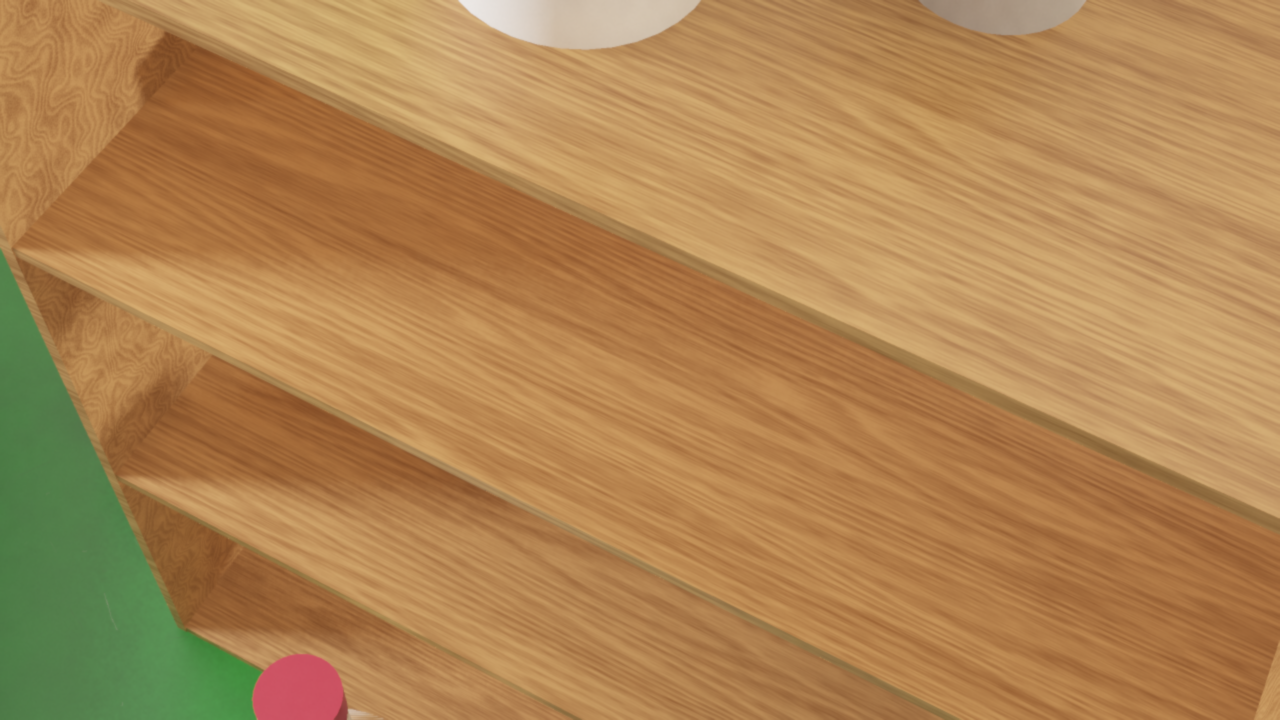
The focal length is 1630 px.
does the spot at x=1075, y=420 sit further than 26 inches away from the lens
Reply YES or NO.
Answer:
NO
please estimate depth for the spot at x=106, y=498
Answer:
about 36.0 inches
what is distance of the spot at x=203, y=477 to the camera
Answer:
about 28.7 inches
